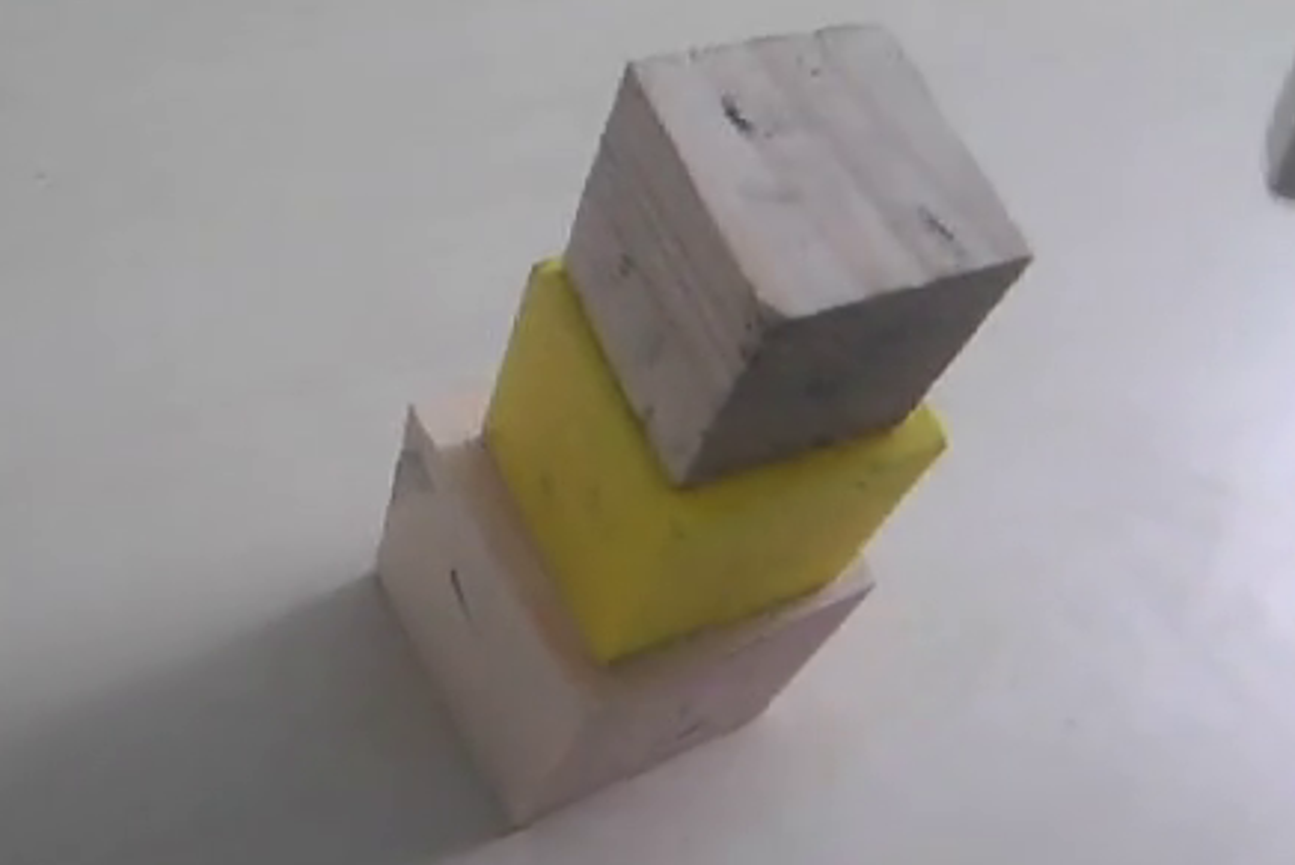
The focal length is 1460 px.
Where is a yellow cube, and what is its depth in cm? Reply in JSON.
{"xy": [657, 563], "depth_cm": 26.1}
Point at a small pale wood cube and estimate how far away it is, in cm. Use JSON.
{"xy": [788, 251], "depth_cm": 21.6}
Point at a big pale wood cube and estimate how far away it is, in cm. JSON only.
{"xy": [556, 723], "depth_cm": 31.4}
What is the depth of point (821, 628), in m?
0.34
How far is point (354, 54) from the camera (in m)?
0.47
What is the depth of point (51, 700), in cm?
35.4
